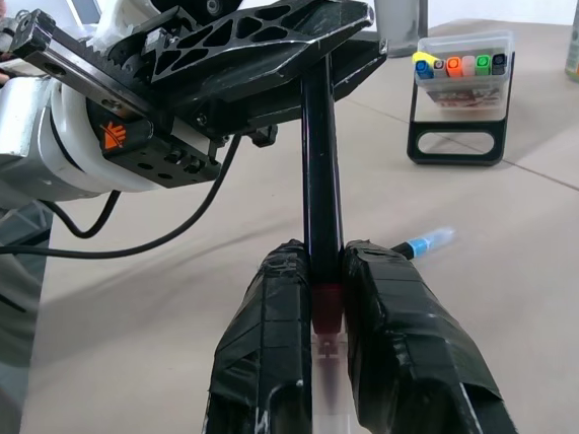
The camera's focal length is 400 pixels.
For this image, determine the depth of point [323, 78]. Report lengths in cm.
Maybe 10.7 centimeters.
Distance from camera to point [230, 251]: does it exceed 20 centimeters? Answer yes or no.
Yes.
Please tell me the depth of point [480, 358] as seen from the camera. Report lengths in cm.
It's about 6.1 centimeters away.
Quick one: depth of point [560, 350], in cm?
The depth is 18.7 centimeters.
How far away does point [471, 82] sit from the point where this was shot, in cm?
Its depth is about 32.1 centimeters.
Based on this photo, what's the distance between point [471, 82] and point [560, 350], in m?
That's roughly 0.217 meters.
